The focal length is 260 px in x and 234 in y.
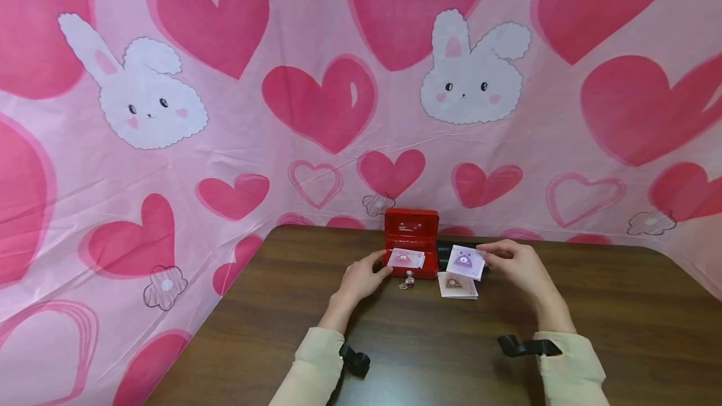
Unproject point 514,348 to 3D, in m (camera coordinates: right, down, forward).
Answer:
(0.220, 0.235, 0.377)

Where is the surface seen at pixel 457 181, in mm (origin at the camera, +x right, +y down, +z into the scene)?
(223, -53, 609)

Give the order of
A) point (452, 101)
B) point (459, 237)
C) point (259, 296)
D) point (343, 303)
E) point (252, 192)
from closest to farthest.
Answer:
point (343, 303)
point (452, 101)
point (259, 296)
point (252, 192)
point (459, 237)

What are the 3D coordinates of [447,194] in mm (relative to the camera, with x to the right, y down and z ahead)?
(208, -19, 637)

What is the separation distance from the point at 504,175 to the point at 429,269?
292mm

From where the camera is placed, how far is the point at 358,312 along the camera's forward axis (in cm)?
53.1

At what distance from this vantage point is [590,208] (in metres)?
0.601

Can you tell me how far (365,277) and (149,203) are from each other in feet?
1.340

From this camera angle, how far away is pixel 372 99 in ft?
1.729

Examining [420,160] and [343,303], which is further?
[420,160]

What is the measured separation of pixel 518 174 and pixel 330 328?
52.5 centimetres

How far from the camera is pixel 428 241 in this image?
2.107 ft

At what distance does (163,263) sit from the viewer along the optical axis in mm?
468

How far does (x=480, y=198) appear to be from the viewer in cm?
62.7

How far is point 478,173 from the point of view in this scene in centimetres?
58.6

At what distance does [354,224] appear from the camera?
75.8 centimetres

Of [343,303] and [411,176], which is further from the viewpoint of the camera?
[411,176]

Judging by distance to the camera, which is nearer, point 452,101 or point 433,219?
point 452,101

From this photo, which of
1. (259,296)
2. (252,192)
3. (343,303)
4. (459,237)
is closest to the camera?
(343,303)

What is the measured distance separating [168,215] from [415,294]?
1.684ft

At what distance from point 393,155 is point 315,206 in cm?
28.2

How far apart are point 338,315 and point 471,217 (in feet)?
1.395

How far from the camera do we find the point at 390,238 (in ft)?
2.177
